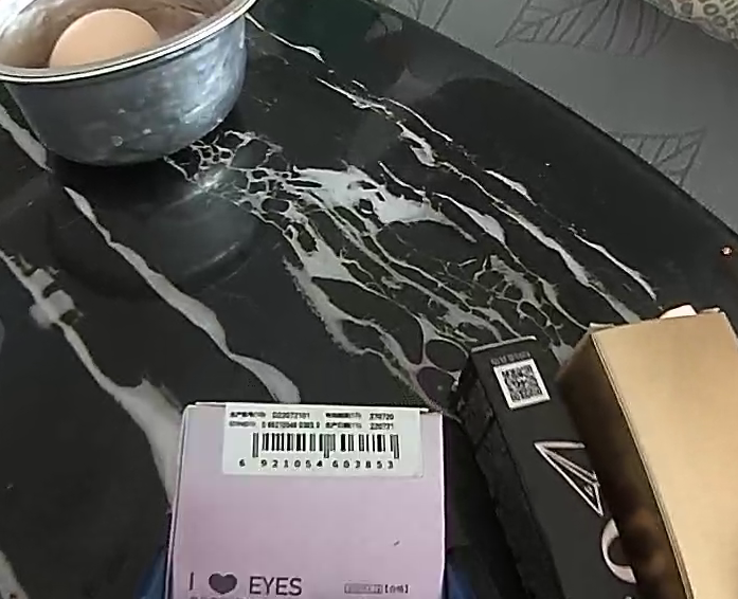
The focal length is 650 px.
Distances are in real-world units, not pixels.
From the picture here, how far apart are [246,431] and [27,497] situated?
0.07 m

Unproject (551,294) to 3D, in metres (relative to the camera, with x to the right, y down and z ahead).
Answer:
(0.057, -0.002, 0.198)

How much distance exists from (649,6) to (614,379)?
1.035 feet

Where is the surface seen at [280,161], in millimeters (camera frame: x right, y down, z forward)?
(-29, -48, 218)

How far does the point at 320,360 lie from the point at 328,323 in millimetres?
12

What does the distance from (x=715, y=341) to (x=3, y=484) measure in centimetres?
18.5

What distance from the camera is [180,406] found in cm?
16.1

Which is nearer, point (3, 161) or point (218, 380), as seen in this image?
point (218, 380)

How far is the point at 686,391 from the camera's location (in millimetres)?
138

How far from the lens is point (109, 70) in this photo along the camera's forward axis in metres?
0.16

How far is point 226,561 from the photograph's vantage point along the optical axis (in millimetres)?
104

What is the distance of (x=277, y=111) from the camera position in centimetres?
23.3

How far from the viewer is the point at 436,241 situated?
0.20m

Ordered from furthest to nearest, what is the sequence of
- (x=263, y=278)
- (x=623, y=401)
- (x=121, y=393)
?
(x=263, y=278)
(x=121, y=393)
(x=623, y=401)

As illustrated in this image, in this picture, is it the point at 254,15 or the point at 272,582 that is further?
the point at 254,15

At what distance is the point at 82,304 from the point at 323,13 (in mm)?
181

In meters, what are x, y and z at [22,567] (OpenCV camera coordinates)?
(-0.083, 0.063, 0.131)

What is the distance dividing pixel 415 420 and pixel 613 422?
0.05m

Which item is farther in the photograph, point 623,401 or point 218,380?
point 218,380

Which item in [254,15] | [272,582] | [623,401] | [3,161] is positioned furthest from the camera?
[254,15]

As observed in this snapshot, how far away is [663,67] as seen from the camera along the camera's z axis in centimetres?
35.7

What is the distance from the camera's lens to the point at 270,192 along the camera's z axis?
0.21m

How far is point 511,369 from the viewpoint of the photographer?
0.15m
